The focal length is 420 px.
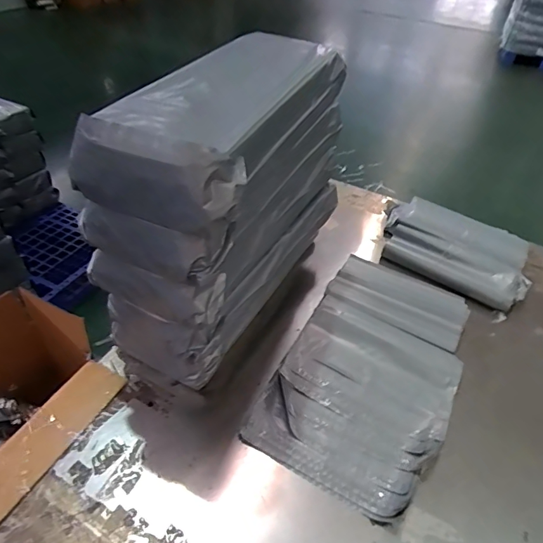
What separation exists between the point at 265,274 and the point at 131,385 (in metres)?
0.361

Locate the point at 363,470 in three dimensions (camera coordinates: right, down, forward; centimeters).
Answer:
(17.1, 36.9, 78.5)

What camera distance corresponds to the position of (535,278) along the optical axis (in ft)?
4.021

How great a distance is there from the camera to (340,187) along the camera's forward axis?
150.0cm

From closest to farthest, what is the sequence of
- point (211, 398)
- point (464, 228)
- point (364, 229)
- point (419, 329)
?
point (211, 398) < point (419, 329) < point (464, 228) < point (364, 229)

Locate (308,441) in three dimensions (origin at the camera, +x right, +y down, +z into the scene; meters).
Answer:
(0.071, 0.328, 0.815)

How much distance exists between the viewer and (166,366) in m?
0.904

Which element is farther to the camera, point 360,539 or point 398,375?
point 398,375

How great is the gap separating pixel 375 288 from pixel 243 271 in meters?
0.460

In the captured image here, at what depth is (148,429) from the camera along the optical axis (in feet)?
2.673

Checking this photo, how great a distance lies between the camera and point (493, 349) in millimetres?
1023

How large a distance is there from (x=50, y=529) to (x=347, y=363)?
62.7 cm

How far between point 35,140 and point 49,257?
1.824ft

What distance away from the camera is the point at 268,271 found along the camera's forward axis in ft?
3.007

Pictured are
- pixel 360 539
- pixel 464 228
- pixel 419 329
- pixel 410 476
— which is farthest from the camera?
pixel 464 228

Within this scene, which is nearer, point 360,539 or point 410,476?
point 360,539

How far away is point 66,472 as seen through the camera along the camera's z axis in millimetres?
742

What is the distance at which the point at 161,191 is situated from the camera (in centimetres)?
53.9

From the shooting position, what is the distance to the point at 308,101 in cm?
78.4

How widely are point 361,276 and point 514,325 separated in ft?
1.344

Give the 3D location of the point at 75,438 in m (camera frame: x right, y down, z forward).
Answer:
(-0.362, 0.308, 0.783)

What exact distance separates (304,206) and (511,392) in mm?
625
